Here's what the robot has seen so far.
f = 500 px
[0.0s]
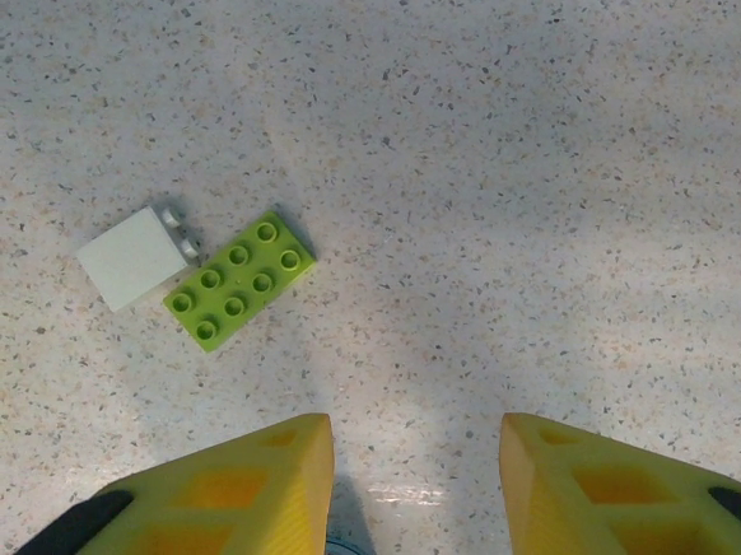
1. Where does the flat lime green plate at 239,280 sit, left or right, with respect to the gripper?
left
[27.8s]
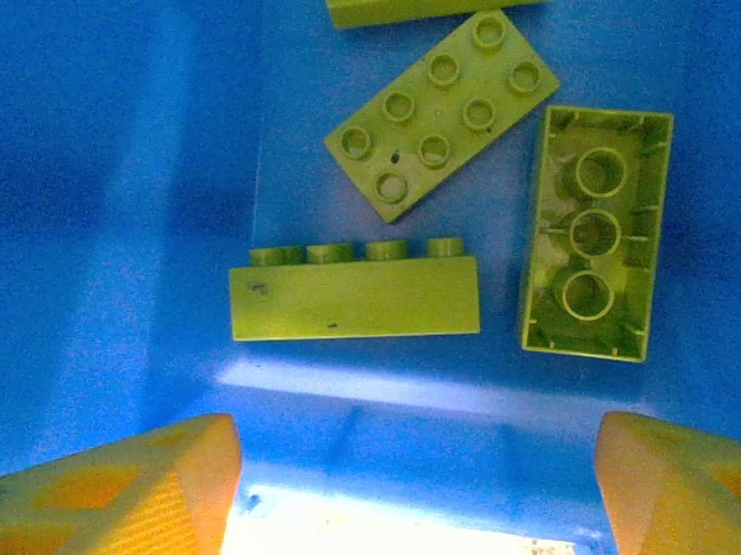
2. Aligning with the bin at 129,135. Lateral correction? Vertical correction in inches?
2.4 to the left and 1.9 up
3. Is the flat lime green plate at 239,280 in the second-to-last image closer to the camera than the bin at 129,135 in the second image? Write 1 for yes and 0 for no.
0
